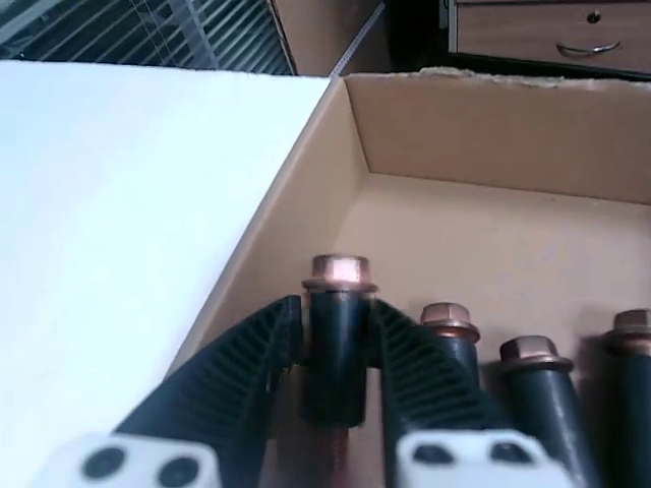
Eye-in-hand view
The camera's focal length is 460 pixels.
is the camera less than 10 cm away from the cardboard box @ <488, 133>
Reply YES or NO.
NO
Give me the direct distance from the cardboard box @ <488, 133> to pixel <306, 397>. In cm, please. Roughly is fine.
12 cm
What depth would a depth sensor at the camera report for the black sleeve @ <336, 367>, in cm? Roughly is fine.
12 cm
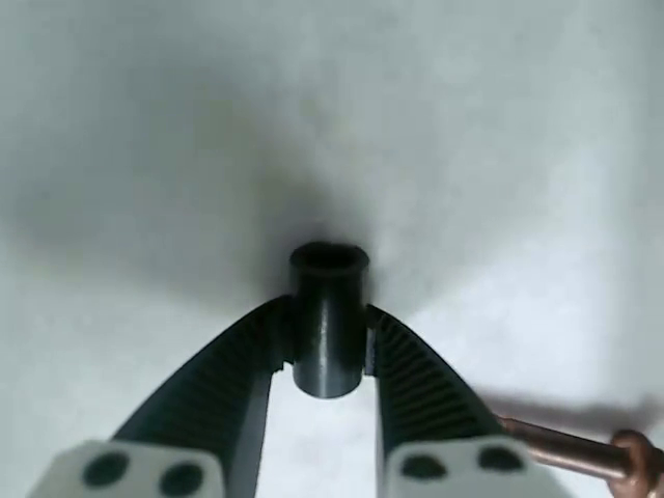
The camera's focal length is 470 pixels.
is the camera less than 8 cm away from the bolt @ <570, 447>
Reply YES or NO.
NO
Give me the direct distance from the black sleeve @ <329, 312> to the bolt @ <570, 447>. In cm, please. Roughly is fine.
8 cm
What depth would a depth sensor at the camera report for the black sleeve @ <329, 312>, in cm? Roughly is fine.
11 cm
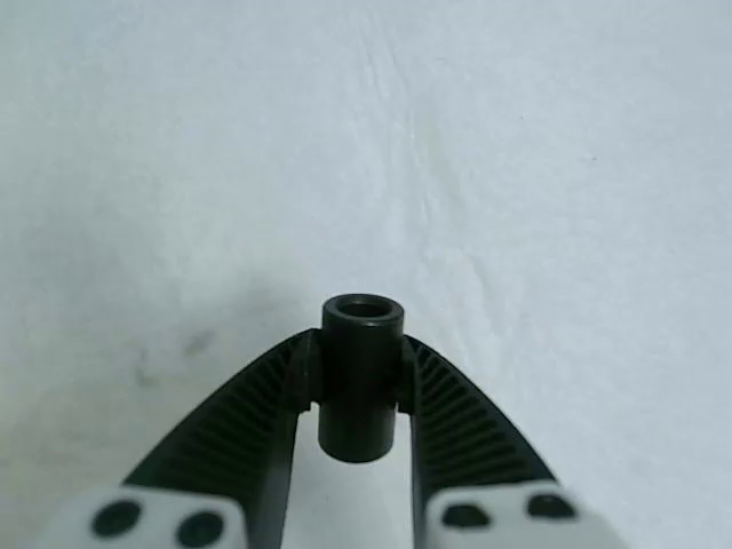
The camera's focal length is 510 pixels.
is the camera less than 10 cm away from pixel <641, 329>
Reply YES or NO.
NO
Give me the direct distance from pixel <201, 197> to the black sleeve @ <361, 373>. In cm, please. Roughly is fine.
10 cm
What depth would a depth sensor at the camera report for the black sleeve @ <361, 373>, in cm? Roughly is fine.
13 cm
